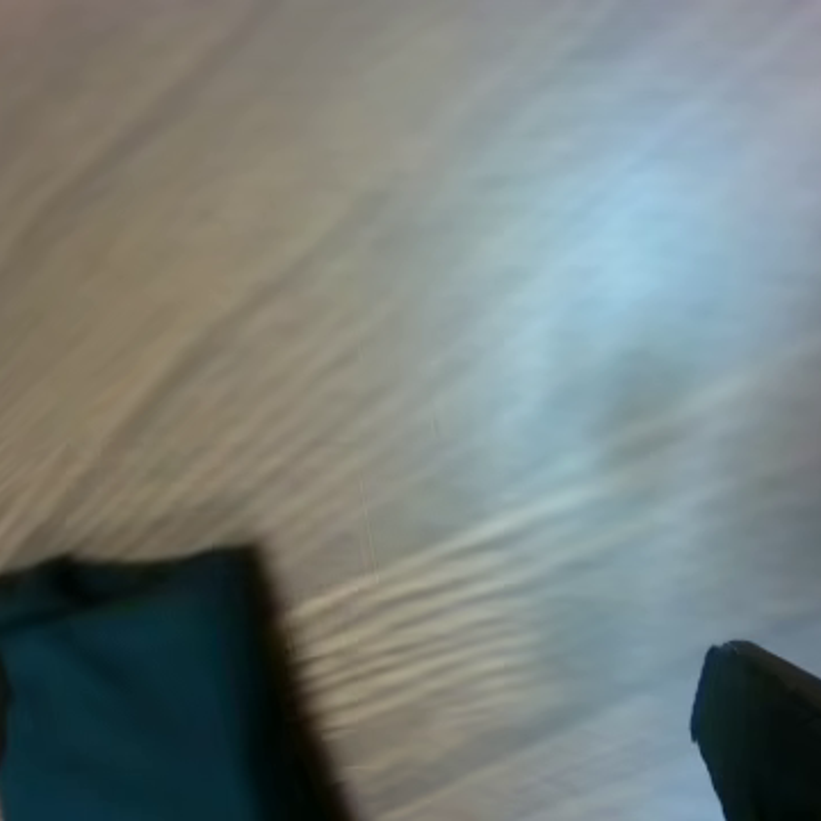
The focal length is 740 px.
hand move to the shirt at (151, 683): 8 centimeters left; 16 centimeters down; 16 centimeters forward
